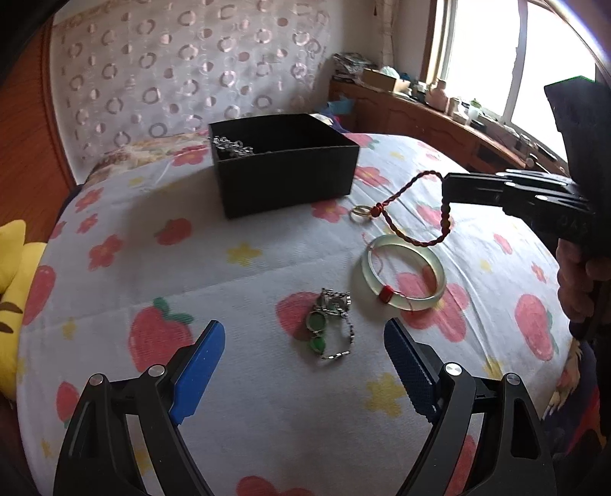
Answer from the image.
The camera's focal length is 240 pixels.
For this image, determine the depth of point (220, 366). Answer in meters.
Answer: 0.116 m
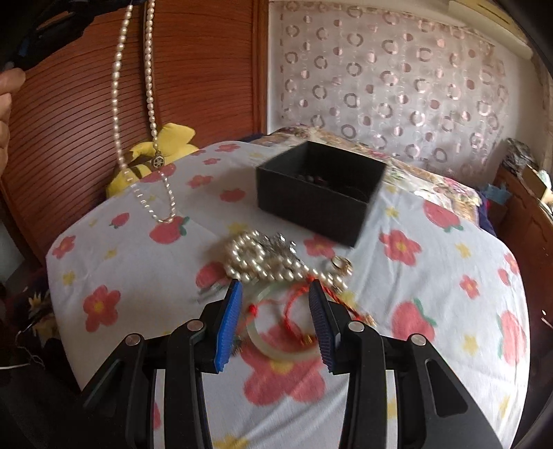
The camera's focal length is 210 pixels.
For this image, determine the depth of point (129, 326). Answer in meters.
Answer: 0.140 m
